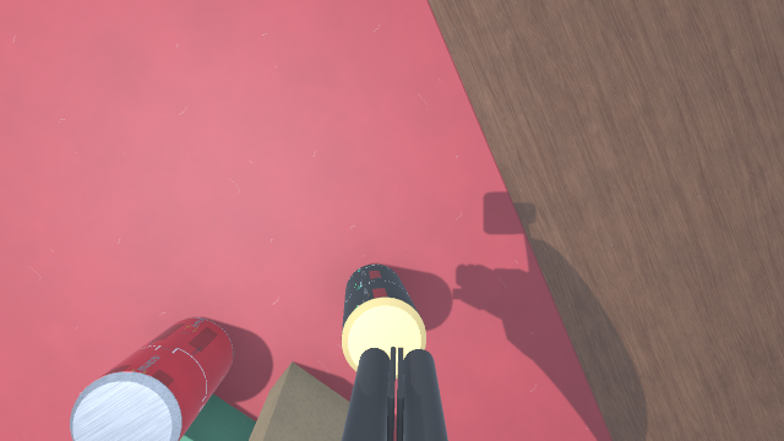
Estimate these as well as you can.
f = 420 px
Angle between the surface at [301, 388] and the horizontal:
90°
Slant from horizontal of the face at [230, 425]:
90°
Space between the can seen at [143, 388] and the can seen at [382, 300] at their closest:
10.9 centimetres
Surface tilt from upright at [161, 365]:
0°
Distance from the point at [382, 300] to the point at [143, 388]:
15.6 centimetres
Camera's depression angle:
84°
